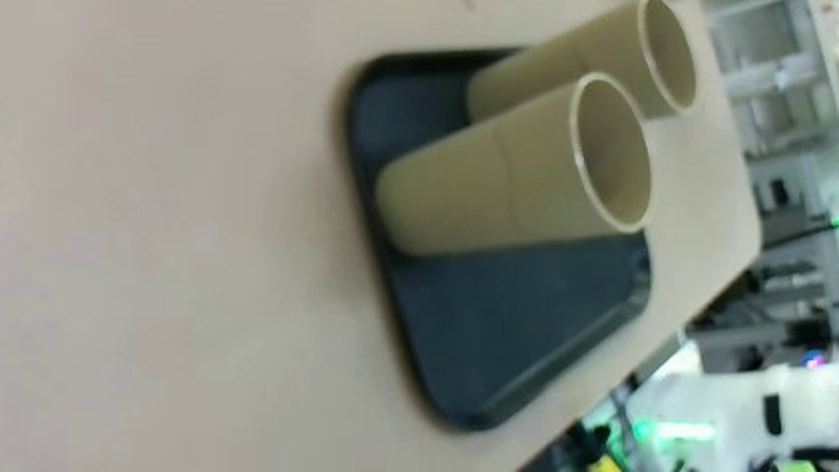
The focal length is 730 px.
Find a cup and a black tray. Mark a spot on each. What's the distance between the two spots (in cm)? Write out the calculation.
Cup: pixel (557, 170), depth ≈ 35.3 cm
Black tray: pixel (495, 321), depth ≈ 52.0 cm
Difference across the image ≈ 10.1 cm
Depth difference = 52.0 − 35.3 = 16.7 cm
Total distance = √(difference across the image² + depth difference²) = √(10.1² + 16.7²) = 19.5 cm
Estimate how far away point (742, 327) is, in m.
2.460
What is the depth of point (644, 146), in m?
0.410
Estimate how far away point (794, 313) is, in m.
2.453
